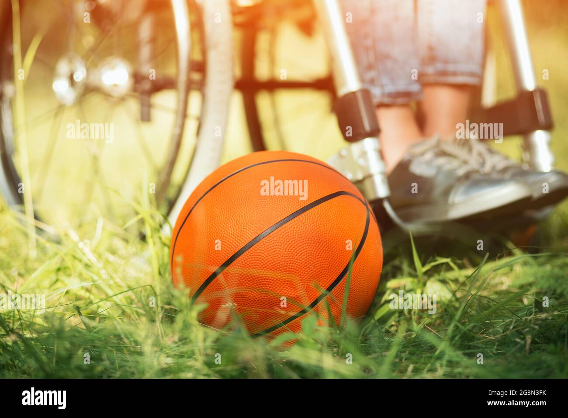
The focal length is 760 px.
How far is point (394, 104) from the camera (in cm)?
121.4
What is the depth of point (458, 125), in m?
1.259
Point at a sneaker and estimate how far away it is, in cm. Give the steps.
Position in the image: (450, 186)
Edge pixels: (388, 176), (531, 199)
Apparent size = √((531 − 388)² + (199 − 176)²) = 145 px
True size ≈ 21.2 cm
Distance from the camera = focal length × true size / apparent size = 760 × 21.2 / 145 = 111.1 cm
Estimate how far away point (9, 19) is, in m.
1.256
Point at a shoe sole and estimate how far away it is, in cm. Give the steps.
Position in the image: (471, 207)
Edge pixels: (400, 217), (532, 198)
Apparent size = √((532 − 400)² + (217 − 198)²) = 133 px
True size ≈ 18.8 cm
Distance from the camera = focal length × true size / apparent size = 760 × 18.8 / 133 = 107.4 cm
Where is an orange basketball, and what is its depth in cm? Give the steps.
Position in the image: (275, 243)
Edge pixels: (171, 243), (379, 245)
Apparent size = √((379 − 171)² + (245 − 243)²) = 208 px
True size ≈ 24.3 cm
Distance from the camera = focal length × true size / apparent size = 760 × 24.3 / 208 = 88.8 cm
